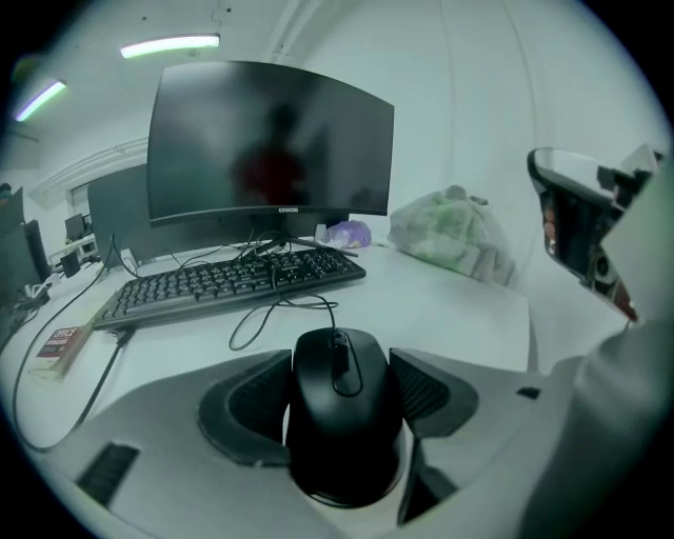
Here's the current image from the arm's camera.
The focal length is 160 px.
Estimate the depth separation of the spot at (211, 353) relative to the spot at (301, 390). Use inches.
1.7 inches
what depth is the spot at (217, 341) at
Use inches.
5.5 inches
The spot at (306, 317) and the spot at (325, 227): how much farther off is the second one, in inches?
12.8 inches
Does the spot at (411, 391) lie farther from the camera than the spot at (412, 246)?
No
